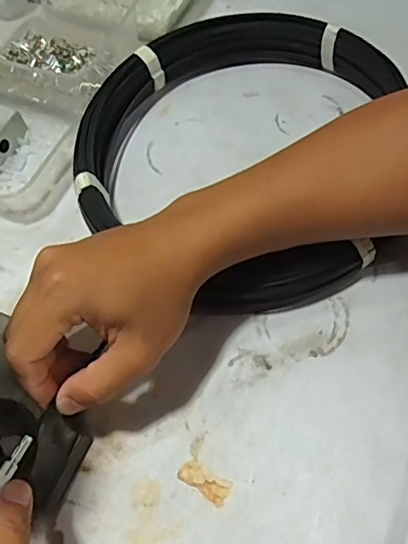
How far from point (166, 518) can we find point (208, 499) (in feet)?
0.09

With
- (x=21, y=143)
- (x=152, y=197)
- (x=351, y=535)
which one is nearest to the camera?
(x=351, y=535)

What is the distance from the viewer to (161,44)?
0.49 meters

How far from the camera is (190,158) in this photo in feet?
1.54

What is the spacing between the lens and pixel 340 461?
323 millimetres

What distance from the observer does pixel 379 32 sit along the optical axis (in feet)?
1.74

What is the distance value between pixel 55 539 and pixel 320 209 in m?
0.26

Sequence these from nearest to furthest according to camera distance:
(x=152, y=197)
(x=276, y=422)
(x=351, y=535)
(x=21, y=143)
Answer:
(x=351, y=535), (x=276, y=422), (x=152, y=197), (x=21, y=143)

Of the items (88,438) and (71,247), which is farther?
(88,438)

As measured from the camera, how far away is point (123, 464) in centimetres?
35.0

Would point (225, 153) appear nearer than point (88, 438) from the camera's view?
No

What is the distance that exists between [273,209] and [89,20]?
0.38 m

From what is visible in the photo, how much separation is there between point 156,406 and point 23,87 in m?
0.33

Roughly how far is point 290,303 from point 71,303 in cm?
16.3

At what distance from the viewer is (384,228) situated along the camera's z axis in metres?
0.33

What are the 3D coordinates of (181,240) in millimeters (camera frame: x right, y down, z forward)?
(-13, -18, 312)

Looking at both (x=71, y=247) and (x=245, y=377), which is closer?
(x=71, y=247)

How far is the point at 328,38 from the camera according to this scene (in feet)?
1.50

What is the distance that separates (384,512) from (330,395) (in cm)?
7.3

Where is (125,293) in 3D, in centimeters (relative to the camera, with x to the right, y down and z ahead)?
(-4.3, 1.1, 29.7)

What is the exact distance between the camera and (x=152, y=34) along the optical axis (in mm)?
543

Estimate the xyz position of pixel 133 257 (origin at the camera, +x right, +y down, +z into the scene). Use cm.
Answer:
(-3.9, -0.9, 30.3)

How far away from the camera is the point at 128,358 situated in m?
0.31
